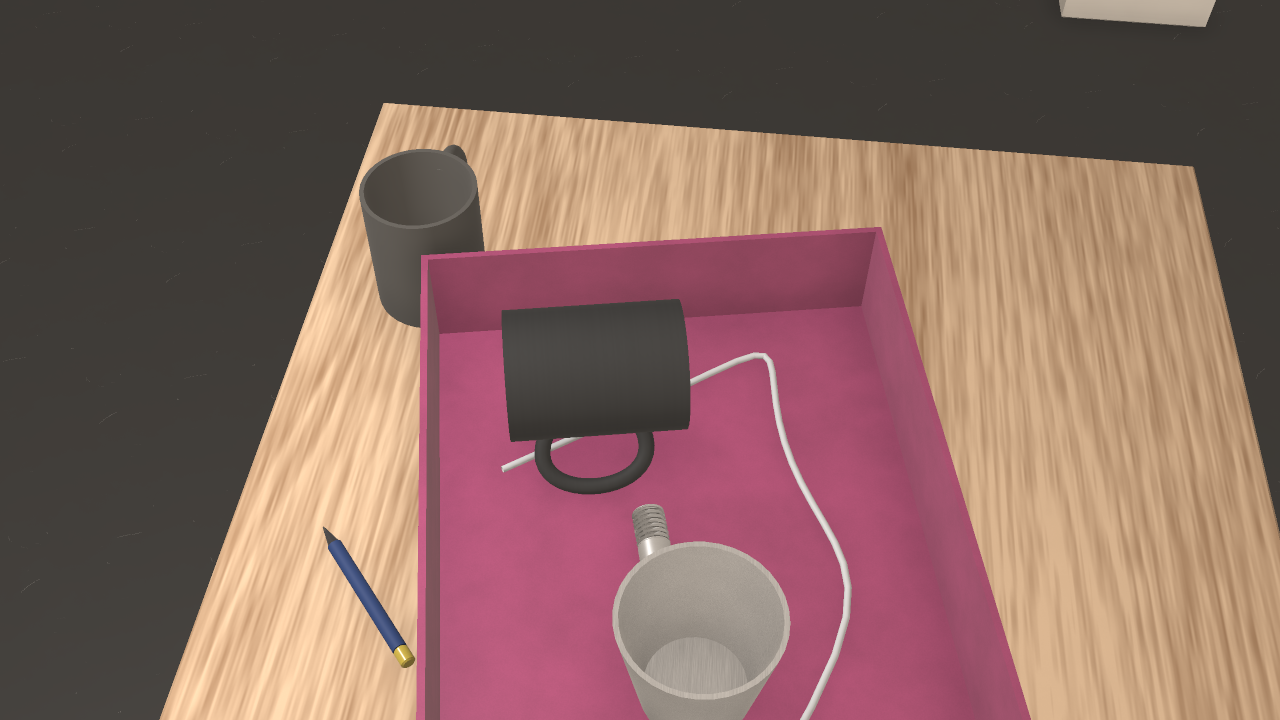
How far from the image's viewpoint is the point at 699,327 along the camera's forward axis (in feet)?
3.015

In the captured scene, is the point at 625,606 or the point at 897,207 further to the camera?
the point at 897,207

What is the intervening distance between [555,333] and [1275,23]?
1821 millimetres

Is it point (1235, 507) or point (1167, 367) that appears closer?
point (1235, 507)

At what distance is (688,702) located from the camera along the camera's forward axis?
664 millimetres

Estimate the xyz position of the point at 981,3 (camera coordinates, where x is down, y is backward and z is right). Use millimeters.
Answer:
(-581, -2188, 556)

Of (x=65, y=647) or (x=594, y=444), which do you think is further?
(x=65, y=647)

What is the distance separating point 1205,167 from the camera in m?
1.935

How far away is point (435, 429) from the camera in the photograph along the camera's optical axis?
32.63 inches

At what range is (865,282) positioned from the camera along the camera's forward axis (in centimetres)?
91.5

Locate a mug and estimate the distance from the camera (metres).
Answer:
[415, 202], 0.928 metres

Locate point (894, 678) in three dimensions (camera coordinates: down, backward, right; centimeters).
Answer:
(17.8, -75.1, 14.2)

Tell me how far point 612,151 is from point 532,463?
0.303 metres

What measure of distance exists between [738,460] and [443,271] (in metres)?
0.225

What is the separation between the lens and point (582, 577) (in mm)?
791

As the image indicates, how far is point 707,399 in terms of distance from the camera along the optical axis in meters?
0.878

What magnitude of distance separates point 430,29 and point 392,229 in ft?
4.470

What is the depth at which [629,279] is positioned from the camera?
35.04 inches
